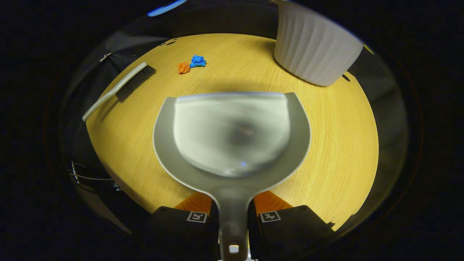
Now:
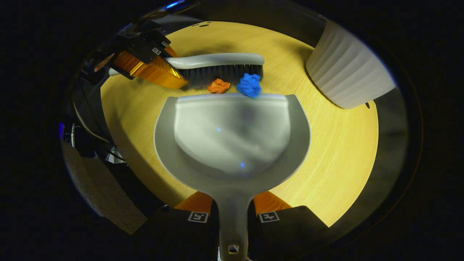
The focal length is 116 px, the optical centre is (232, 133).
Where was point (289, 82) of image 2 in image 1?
[262, 75]
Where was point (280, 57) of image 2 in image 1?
[248, 56]
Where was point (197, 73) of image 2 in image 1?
moved
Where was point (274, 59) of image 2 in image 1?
[243, 59]
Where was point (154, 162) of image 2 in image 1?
[147, 184]
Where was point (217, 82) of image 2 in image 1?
moved
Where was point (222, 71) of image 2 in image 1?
moved
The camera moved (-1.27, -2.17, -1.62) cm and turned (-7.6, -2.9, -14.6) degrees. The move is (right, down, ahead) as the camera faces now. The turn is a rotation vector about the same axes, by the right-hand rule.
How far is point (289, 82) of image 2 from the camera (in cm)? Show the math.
In image 1: (262, 75)
Lens distortion: too large to triangulate
Depth by eye ≈ 22.0 cm
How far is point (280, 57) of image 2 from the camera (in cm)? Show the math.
In image 1: (248, 56)
Lens distortion: too large to triangulate
Depth by eye ≈ 24.5 cm
